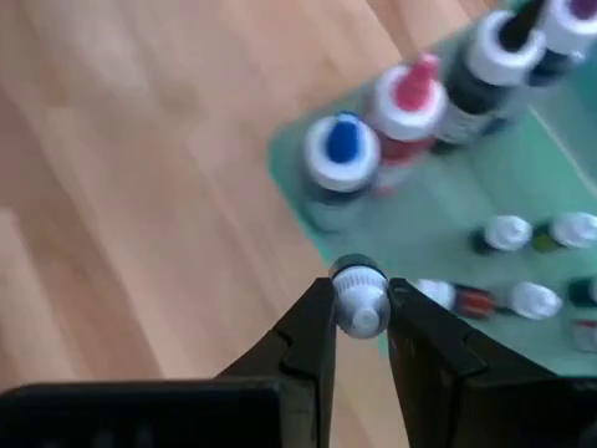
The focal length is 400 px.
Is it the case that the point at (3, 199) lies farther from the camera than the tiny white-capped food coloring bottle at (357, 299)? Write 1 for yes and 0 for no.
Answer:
1
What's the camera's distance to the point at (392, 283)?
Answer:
10.0 cm
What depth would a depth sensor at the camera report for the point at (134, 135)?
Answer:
26.5 cm
